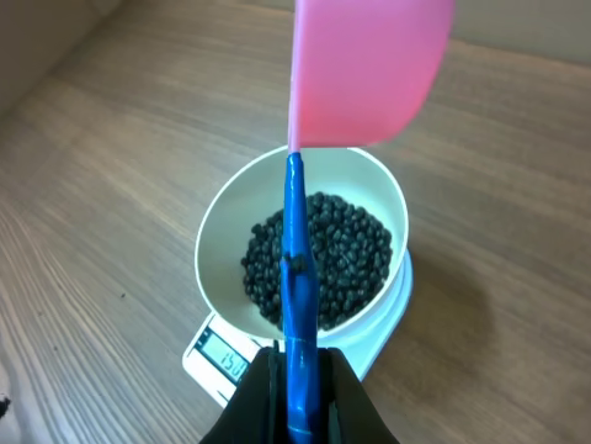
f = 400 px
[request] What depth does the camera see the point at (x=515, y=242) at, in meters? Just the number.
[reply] 0.340
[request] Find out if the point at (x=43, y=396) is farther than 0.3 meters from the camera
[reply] yes
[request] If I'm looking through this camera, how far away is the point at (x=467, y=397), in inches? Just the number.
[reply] 11.7
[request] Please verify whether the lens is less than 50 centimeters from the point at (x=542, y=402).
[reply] yes
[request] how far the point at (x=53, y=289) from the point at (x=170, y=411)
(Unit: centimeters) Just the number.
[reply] 24.8
